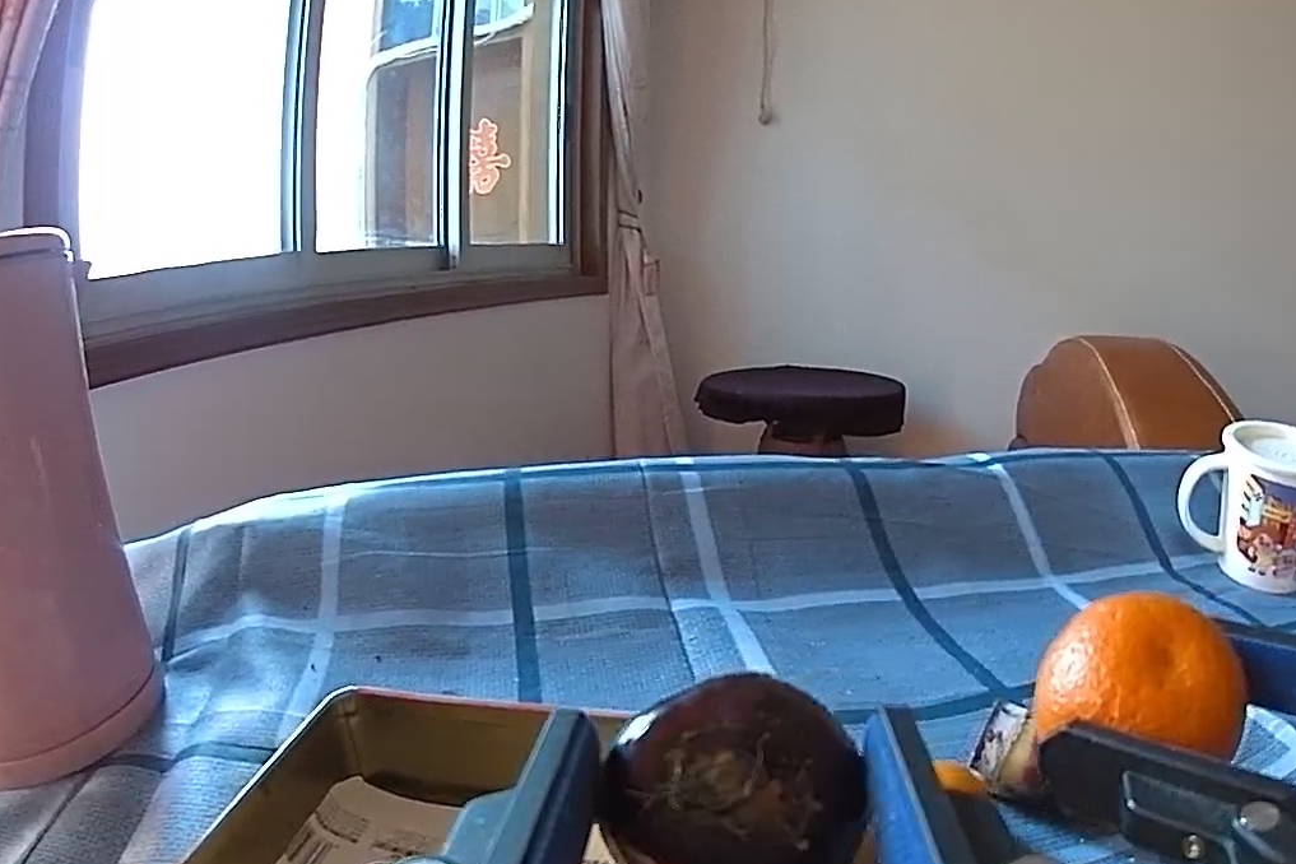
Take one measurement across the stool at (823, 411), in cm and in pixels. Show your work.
Actual span ≈ 59.1 cm
Opposite edges: (695, 405), (904, 416)
Span in the image = √((904 − 695)² + (416 − 405)²) = 209 px
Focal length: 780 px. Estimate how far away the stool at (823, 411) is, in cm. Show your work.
Depth = focal length × actual span ÷ span in the image = 780 × 59.1 ÷ 209 = 220.6 cm
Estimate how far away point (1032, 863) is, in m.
0.08
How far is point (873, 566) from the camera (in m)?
0.44
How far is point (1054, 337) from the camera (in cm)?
235.9
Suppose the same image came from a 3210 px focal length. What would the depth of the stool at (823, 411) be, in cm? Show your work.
Depth = focal length × actual span ÷ span in the image = 3210 × 59.1 ÷ 209 = 907.7 cm
